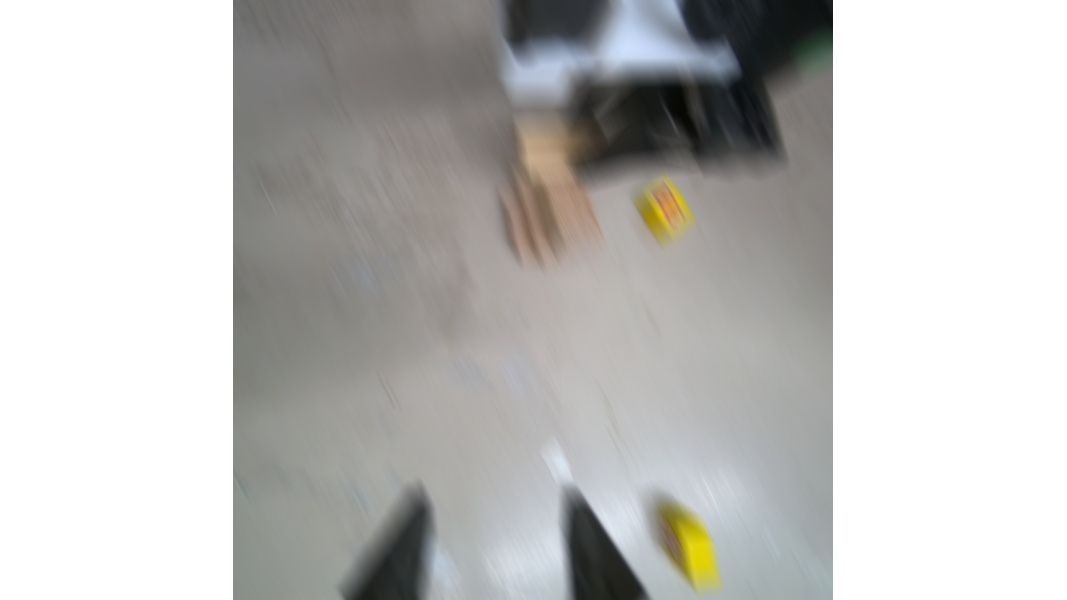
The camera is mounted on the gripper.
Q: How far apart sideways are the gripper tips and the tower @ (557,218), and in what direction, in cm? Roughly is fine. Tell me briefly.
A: It comes to 4 cm right.
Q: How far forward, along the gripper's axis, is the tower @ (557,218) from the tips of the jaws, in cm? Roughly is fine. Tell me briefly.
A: 18 cm.
